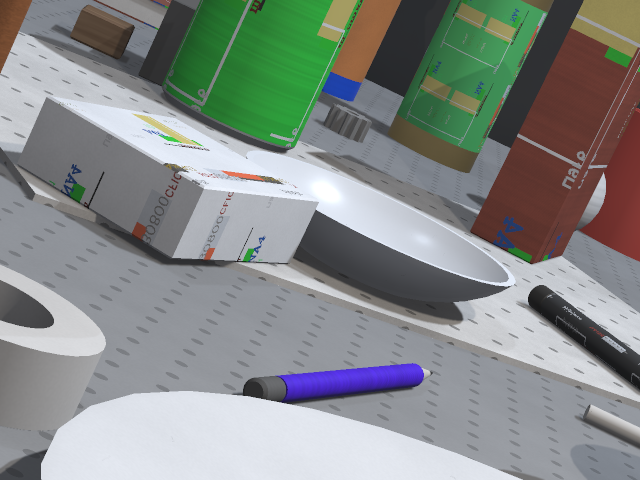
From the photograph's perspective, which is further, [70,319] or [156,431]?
[70,319]

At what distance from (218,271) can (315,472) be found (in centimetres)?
21.4

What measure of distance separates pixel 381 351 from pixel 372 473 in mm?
188

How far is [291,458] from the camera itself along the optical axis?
0.443 m

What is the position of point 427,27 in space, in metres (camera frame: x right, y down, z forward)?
(0.088, -0.173, 1.540)

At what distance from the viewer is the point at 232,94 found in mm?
918

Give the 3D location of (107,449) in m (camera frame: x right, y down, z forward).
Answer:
(-0.043, 0.043, 0.384)

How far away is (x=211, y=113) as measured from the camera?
92.0 centimetres

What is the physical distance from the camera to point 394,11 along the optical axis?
133.0cm

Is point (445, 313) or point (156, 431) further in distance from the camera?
point (445, 313)

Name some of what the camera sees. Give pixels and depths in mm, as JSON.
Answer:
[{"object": "pen", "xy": [335, 382], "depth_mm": 554}, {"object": "box", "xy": [166, 183], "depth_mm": 625}]

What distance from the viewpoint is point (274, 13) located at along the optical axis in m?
0.910

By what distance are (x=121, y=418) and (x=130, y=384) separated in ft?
0.270

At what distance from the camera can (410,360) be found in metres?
0.655

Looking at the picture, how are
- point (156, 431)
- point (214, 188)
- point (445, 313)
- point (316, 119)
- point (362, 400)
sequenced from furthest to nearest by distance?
point (316, 119), point (445, 313), point (214, 188), point (362, 400), point (156, 431)

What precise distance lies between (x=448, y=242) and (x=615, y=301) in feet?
0.710

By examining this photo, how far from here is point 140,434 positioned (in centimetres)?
40.3

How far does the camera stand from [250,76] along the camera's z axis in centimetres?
91.6
